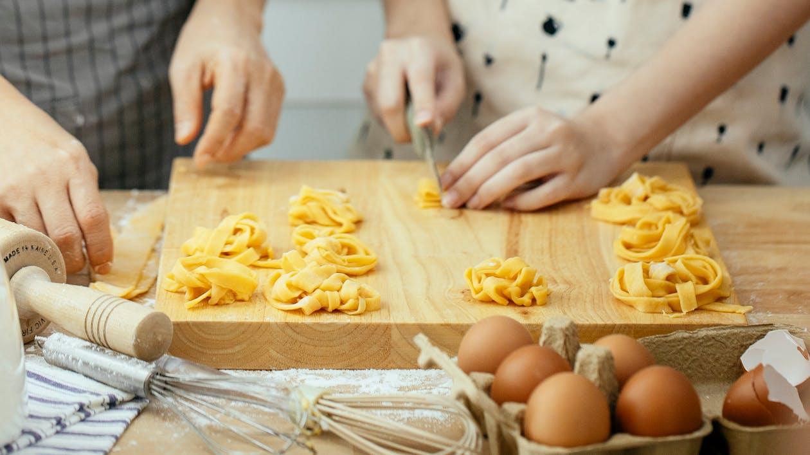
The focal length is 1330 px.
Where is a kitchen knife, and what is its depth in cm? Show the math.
Position in the image: (423, 144)
Opposite edges: (407, 105), (441, 196)
Apparent size = sqrt((441 - 407)**2 + (196 - 105)**2) = 97 px
True size ~ 8.2 cm
Distance from the camera = focal length * true size / apparent size = 1330 * 8.2 / 97 = 112.4 cm
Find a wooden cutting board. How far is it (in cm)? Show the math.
Position in the image: (399, 268)
Opposite edges: (161, 264), (723, 264)
Apparent size = 723 - 161 = 562 px
True size ~ 41.3 cm
Distance from the camera = focal length * true size / apparent size = 1330 * 41.3 / 562 = 97.7 cm
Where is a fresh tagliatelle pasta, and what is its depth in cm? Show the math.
Position in the image: (675, 286)
Opposite edges: (610, 284), (751, 308)
Apparent size = sqrt((751 - 610)**2 + (308 - 284)**2) = 143 px
True size ~ 9.8 cm
Distance from the camera = focal length * true size / apparent size = 1330 * 9.8 / 143 = 91.1 cm
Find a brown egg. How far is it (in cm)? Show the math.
Position in the image: (659, 404)
Opposite edges: (616, 402), (700, 405)
Apparent size = sqrt((700 - 616)**2 + (405 - 402)**2) = 84 px
True size ~ 4.5 cm
Distance from the camera = focal length * true size / apparent size = 1330 * 4.5 / 84 = 71.2 cm
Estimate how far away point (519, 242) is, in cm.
102.0
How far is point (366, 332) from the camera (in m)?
0.885
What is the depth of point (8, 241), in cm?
82.4
